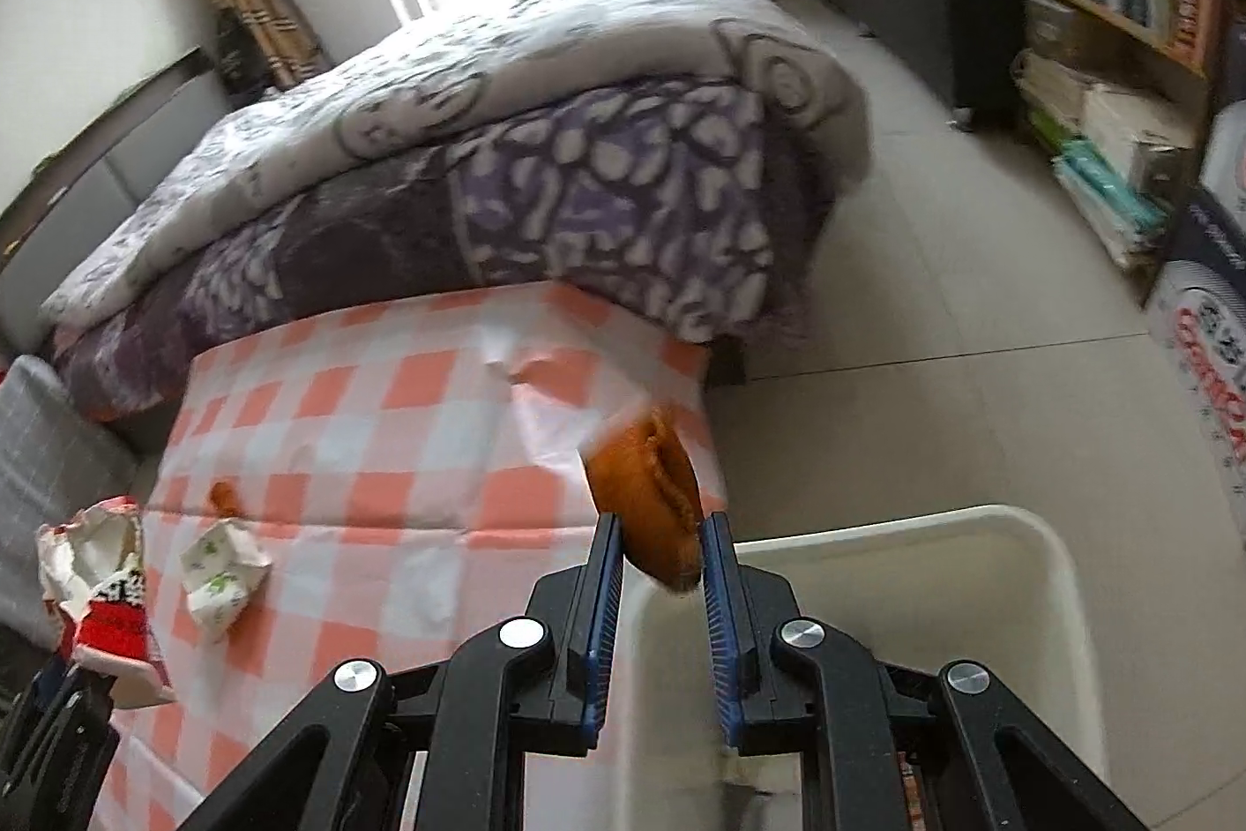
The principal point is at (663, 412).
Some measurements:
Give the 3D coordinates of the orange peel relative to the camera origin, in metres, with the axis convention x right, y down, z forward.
(-0.004, 0.022, 0.116)
